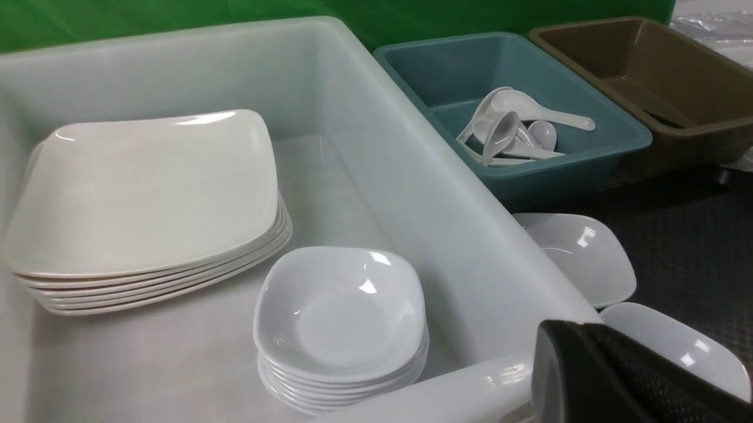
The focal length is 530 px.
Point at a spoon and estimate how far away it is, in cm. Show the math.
Pixel: (542, 130)
Endpoints: (534, 122), (555, 145)
Size in pixels = sqrt((555 - 534)^2 + (145 - 122)^2) = 31 px
Actual size ≈ 4.3 cm
Distance from the camera = focal length * actual size / size in pixels = 530 * 4.3 / 31 = 73.5 cm
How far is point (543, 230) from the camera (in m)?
0.554
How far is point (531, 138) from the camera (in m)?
0.690
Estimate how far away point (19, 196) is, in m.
0.507
